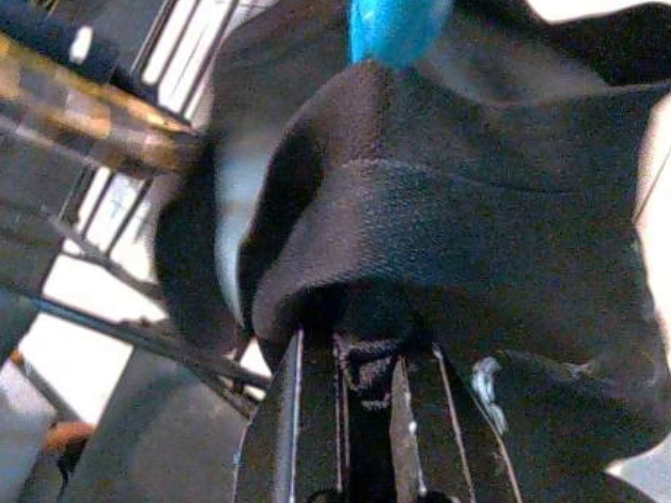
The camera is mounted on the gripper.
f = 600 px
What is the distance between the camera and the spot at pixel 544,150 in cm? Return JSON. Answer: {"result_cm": 10.4}
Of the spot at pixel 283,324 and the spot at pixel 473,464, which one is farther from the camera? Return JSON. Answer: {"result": "spot at pixel 283,324"}
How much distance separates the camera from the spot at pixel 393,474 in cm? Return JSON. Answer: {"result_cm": 8.0}
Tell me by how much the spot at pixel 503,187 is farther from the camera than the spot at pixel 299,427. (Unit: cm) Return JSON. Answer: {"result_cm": 2.4}
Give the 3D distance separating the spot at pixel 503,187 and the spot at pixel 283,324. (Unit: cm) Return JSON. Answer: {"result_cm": 4.2}
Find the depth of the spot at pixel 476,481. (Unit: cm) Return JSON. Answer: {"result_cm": 6.8}
